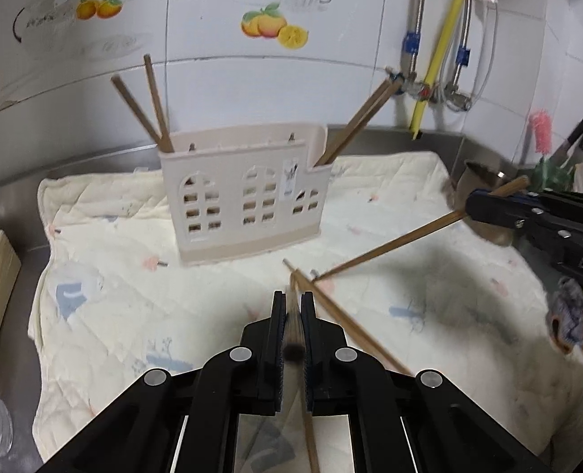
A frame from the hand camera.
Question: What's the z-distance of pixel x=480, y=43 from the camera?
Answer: Pixel x=480, y=43 lies at roughly 16.1 in from the camera.

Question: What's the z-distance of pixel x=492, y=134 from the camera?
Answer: Pixel x=492, y=134 lies at roughly 19.2 in from the camera.

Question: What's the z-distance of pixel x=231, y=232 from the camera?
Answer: Pixel x=231, y=232 lies at roughly 12.1 in from the camera.

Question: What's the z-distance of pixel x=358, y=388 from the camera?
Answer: Pixel x=358, y=388 lies at roughly 2.6 in from the camera.

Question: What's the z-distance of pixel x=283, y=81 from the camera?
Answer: Pixel x=283, y=81 lies at roughly 14.0 in from the camera.

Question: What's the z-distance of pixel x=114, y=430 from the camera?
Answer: Pixel x=114, y=430 lies at roughly 1.8 in from the camera.

